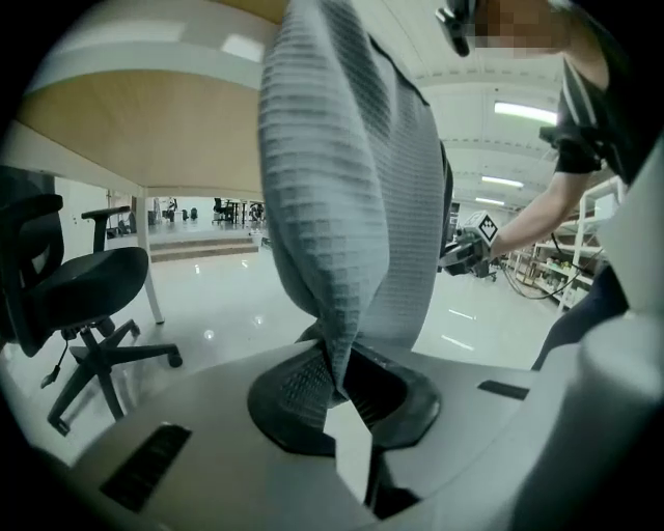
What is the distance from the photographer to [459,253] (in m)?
0.316

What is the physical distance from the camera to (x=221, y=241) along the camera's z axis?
2205 mm

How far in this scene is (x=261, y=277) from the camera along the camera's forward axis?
145.4 centimetres

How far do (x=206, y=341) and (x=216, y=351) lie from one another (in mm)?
88

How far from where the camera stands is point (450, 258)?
32.2 cm

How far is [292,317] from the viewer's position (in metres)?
0.915

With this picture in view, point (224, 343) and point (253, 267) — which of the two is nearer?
point (224, 343)

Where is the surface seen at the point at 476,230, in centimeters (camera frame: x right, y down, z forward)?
(33.2, -7.7, 29.3)

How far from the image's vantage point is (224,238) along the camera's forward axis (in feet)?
7.425

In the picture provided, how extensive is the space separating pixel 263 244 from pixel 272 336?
98.02 inches

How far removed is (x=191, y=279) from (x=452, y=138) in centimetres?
501.5

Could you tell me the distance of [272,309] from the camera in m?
0.966

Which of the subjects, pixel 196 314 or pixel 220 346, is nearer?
pixel 220 346

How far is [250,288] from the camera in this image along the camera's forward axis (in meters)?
1.196

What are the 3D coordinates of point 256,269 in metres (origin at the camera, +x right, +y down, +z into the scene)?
(-0.890, 0.068, 1.652)

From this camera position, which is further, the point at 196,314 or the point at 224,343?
the point at 196,314

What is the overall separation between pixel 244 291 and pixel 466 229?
1362 mm

